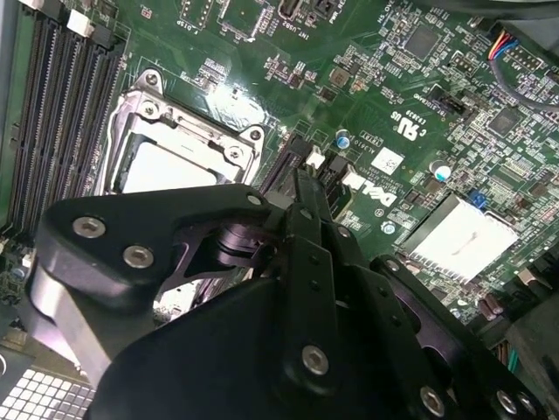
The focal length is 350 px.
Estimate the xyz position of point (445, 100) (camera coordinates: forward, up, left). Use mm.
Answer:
(156, 49, -76)

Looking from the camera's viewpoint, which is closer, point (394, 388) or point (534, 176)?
point (394, 388)

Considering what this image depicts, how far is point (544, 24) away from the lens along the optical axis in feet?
0.47

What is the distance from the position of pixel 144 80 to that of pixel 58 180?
0.08 meters

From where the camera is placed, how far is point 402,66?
157 millimetres

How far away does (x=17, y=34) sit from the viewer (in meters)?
0.15

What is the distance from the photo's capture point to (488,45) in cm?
15.0

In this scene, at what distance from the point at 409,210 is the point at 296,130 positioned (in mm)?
79

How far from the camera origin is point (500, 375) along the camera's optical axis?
0.09 metres

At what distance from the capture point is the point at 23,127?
0.590 feet

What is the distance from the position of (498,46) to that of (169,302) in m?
0.24

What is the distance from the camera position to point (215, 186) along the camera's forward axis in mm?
114

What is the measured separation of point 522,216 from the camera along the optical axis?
0.636 feet

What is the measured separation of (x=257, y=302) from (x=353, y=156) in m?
0.12

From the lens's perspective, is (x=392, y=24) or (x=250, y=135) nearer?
(x=392, y=24)

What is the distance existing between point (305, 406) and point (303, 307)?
21 mm

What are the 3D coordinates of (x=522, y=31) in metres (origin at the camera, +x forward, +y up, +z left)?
(0.146, 0.075, -0.105)

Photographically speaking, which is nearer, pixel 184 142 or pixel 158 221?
pixel 158 221

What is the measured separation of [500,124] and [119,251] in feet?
0.58

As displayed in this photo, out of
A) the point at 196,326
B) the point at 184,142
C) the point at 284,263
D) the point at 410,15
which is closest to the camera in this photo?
the point at 196,326

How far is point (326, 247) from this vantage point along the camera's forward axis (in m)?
0.12

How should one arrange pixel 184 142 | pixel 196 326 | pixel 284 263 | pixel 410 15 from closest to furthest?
pixel 196 326 → pixel 284 263 → pixel 410 15 → pixel 184 142

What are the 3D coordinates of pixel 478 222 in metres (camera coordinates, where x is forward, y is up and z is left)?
(0.187, -0.008, -0.109)
